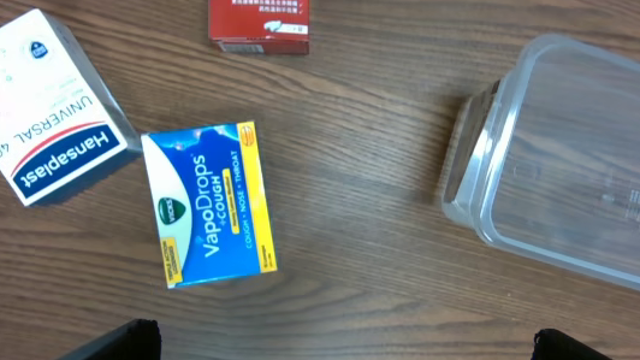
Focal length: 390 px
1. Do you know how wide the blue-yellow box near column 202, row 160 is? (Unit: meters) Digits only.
0.077
